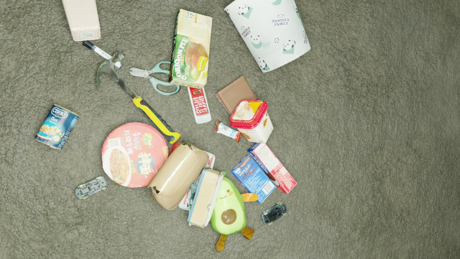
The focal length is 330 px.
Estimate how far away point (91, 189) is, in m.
0.95
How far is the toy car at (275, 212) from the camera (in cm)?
117.2
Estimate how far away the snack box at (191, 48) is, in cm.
107.5
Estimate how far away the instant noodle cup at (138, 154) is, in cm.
100.1
